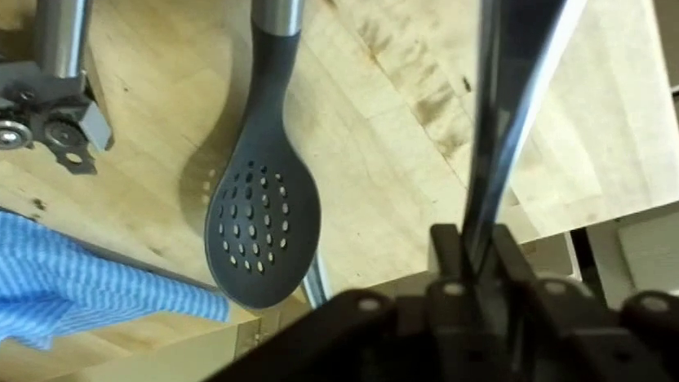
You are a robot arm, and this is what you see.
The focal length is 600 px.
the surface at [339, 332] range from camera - 10.9 cm
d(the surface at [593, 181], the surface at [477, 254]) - 22.1 cm
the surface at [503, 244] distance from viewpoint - 15.0 cm
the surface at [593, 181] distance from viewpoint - 34.4 cm
